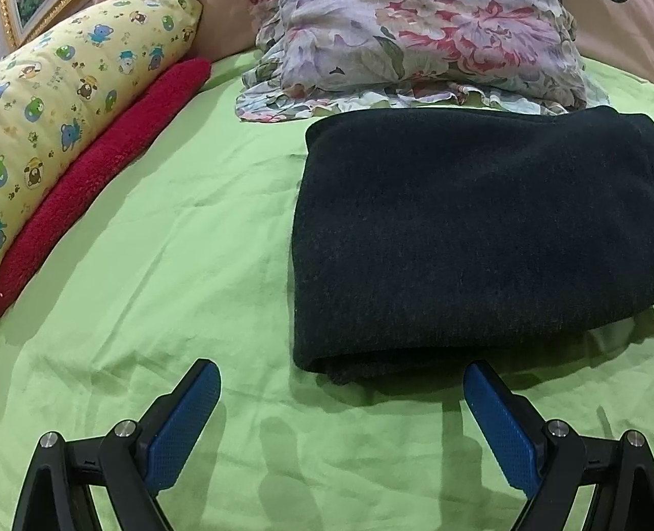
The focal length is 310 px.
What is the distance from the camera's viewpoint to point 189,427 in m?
0.085

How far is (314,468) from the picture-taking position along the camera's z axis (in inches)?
4.32

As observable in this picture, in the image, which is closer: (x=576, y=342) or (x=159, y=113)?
(x=576, y=342)

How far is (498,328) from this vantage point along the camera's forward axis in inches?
3.96

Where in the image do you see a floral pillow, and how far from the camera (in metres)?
(425,29), 0.245 metres

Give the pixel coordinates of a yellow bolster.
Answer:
[43, 136]

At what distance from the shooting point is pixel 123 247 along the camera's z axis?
0.216 m

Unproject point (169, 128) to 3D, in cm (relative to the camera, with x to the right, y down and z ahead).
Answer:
(-20.9, -18.1, 35.0)

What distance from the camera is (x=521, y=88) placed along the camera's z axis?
0.839 feet

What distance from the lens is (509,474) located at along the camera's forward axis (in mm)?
64

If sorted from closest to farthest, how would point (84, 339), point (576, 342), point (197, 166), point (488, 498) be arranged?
point (488, 498) < point (576, 342) < point (84, 339) < point (197, 166)

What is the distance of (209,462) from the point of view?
0.373 feet

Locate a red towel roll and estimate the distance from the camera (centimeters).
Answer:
[109,176], 29.2 centimeters

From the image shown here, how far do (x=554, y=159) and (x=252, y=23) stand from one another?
17.90 inches

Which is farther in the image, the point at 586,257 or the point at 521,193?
the point at 521,193

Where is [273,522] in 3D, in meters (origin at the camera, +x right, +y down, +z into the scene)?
(-0.023, 0.104, 0.094)

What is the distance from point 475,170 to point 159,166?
11.86 inches

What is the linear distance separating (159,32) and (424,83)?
361mm

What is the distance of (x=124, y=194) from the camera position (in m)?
0.271

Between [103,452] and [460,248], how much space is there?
5.63 inches
